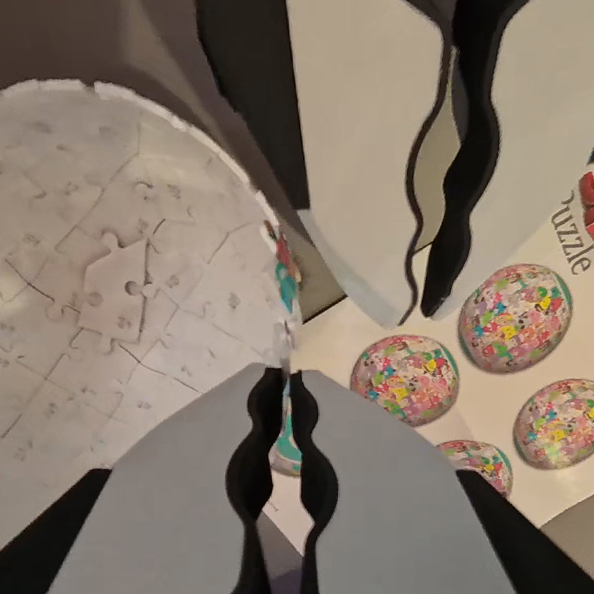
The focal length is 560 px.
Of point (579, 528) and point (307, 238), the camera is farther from point (579, 528).
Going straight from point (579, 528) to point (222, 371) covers 8 inches.
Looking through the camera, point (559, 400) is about 10 inches away.
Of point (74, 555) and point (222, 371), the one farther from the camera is point (222, 371).
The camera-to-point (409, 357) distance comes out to 9 inches.
